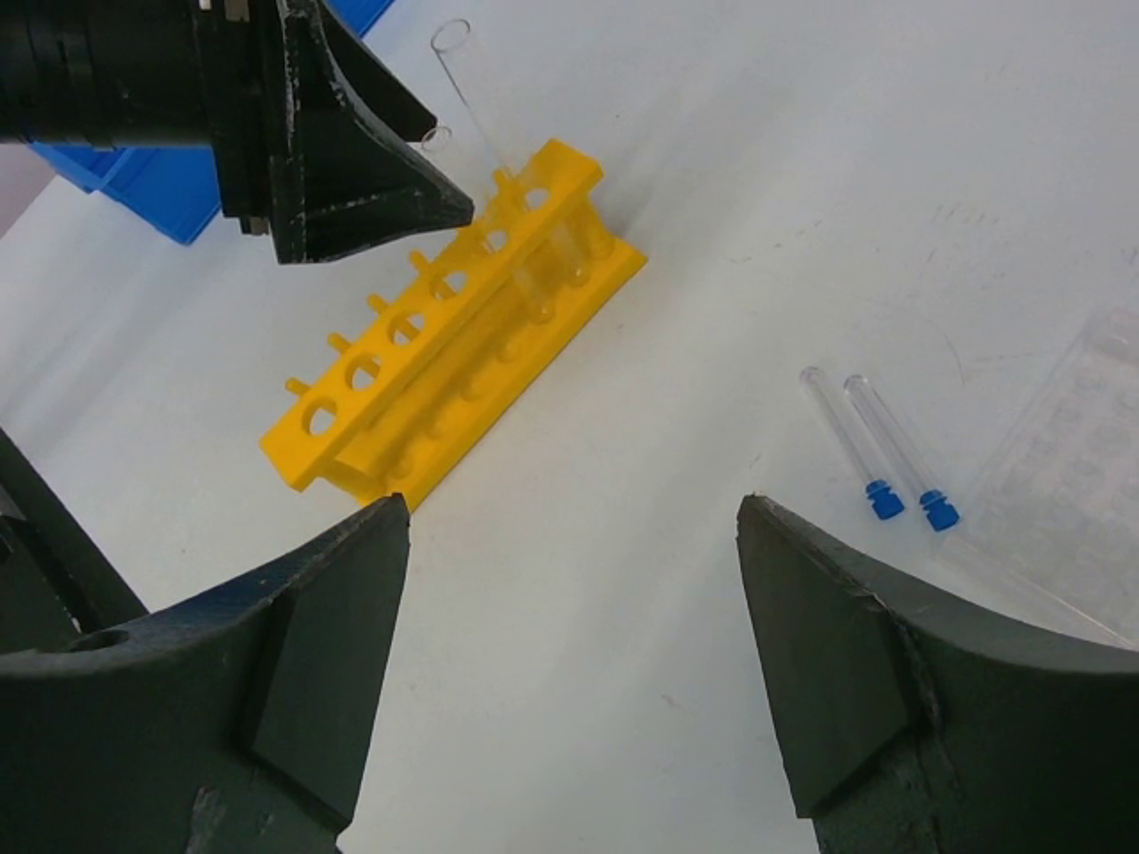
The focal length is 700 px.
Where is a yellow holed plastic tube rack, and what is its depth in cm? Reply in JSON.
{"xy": [413, 392], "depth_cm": 40.1}
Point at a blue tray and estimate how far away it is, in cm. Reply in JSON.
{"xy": [168, 185], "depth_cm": 56.1}
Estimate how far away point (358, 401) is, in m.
0.360
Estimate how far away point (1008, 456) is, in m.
0.325
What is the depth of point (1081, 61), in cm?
39.1
